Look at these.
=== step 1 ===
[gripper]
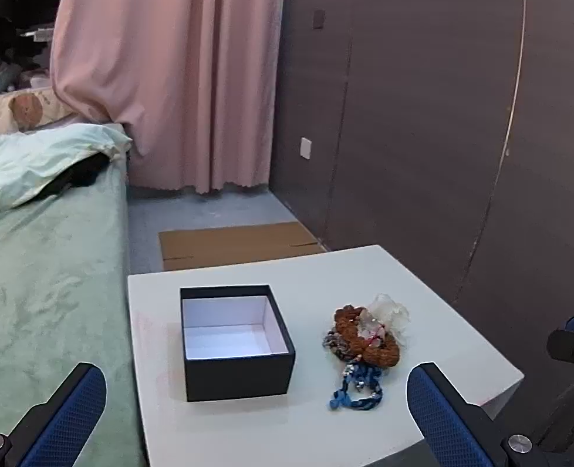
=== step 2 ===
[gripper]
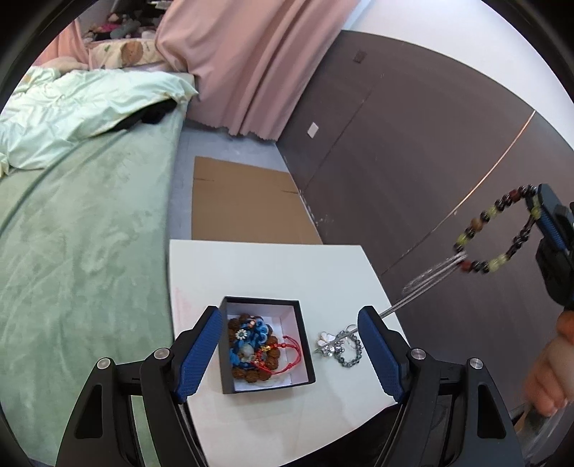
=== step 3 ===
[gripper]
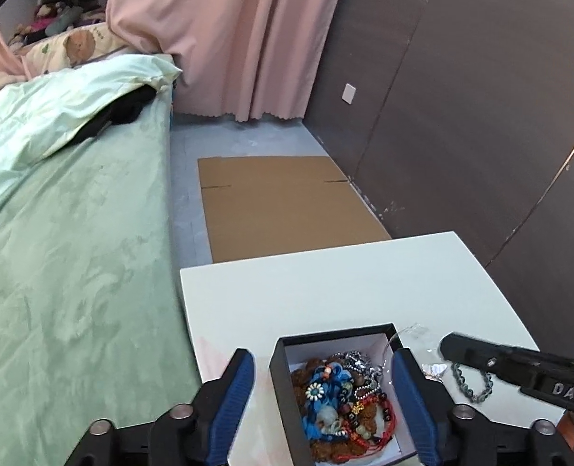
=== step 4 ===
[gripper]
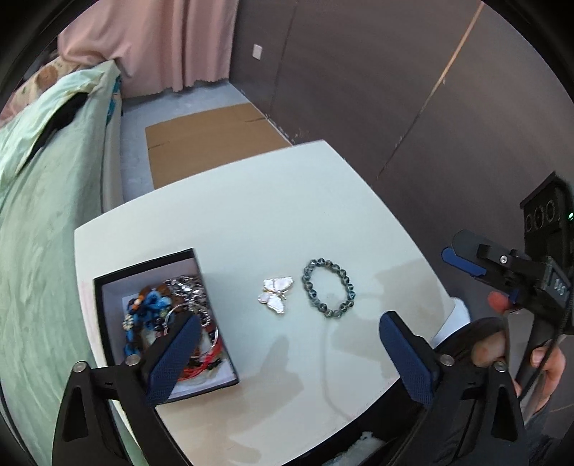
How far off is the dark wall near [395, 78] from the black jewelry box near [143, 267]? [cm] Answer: about 74.8 cm
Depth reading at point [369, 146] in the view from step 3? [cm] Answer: about 123.6 cm
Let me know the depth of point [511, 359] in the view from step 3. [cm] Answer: about 12.3 cm
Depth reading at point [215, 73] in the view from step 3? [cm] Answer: about 137.3 cm
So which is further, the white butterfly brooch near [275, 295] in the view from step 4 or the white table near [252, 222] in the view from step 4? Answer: the white table
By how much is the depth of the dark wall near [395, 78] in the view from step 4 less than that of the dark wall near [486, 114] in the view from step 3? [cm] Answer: 22.0 cm
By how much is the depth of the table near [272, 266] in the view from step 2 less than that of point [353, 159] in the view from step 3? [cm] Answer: 96.1 cm
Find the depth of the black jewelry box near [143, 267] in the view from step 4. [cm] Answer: about 16.2 cm
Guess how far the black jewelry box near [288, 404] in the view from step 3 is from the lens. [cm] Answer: about 19.0 cm
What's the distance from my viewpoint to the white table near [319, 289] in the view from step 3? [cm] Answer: about 32.6 cm
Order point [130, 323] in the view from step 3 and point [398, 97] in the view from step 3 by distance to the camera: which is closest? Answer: point [130, 323] in the view from step 3
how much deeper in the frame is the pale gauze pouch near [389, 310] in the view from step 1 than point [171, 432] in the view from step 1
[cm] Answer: about 13.8 cm
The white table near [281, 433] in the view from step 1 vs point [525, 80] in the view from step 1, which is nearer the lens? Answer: the white table near [281, 433] in the view from step 1
